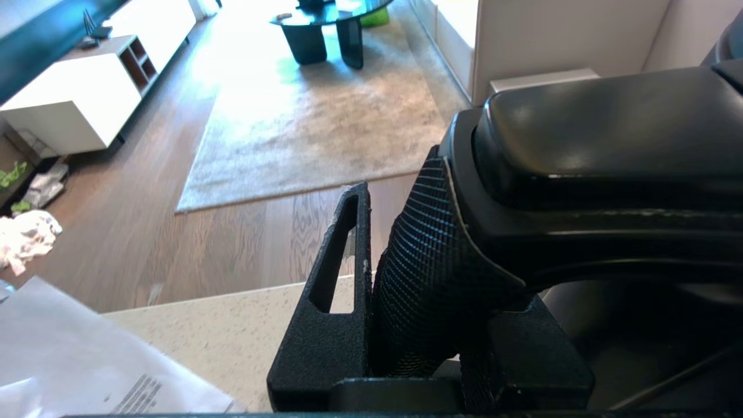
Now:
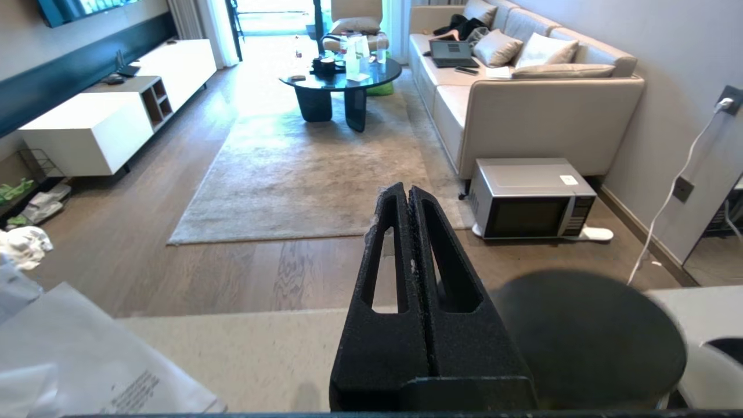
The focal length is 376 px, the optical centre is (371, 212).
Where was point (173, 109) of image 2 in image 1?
[157, 69]
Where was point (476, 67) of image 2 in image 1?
out of view
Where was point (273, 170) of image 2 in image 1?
[272, 122]
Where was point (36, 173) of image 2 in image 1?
[29, 155]
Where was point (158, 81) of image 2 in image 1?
[134, 40]
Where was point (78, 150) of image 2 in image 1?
[65, 126]
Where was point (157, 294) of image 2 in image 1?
[174, 265]
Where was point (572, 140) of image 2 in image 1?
[598, 47]
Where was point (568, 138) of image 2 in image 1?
[593, 45]
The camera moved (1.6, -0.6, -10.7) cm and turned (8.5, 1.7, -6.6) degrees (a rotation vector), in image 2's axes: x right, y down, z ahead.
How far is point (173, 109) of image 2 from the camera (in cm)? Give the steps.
Same point in image 1: (157, 69)
Lens distortion: small
With the camera's turn undone = (157, 69) rotated by (-8.5, -1.7, 6.6) degrees = (167, 105)
Shift in x = 167 − 173 = -6 px, too small to triangulate
Depth by eye ≈ 289.8 cm
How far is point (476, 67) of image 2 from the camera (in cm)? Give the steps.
Same point in image 1: out of view, so can't triangulate
Depth by eye ≈ 282.9 cm
